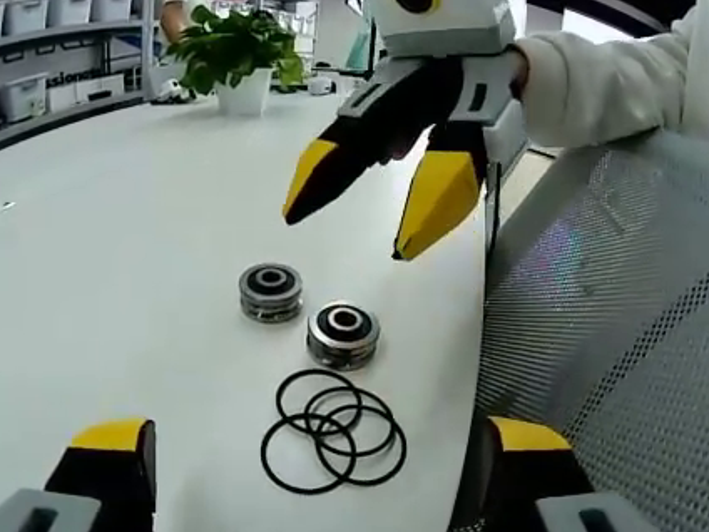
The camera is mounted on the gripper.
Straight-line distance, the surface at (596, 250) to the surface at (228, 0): 373 centimeters.
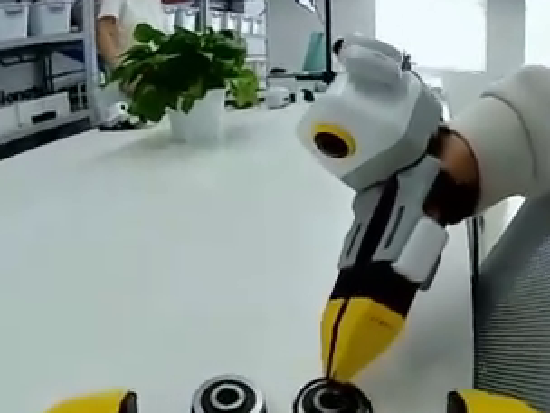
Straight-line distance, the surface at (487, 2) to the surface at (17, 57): 554 centimeters.
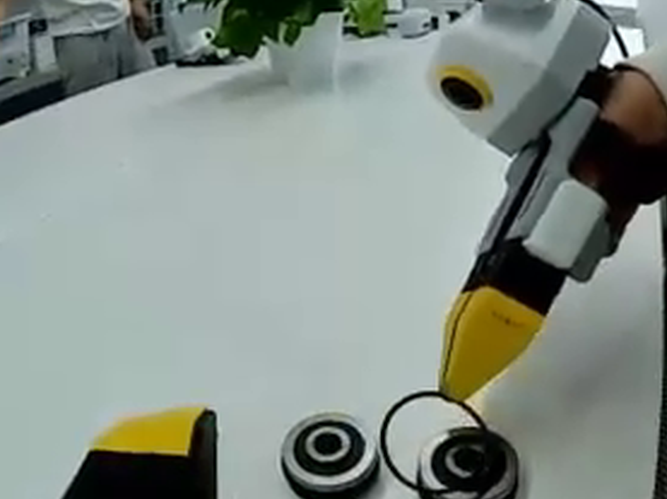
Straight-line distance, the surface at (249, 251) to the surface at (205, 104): 53 centimeters.
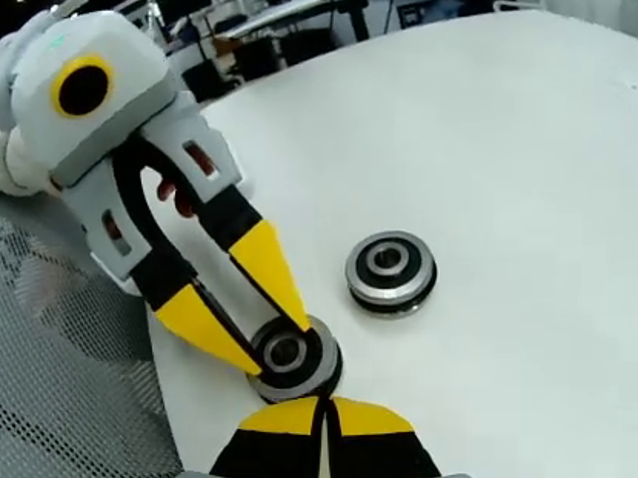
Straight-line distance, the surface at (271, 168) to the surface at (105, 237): 18 centimeters.
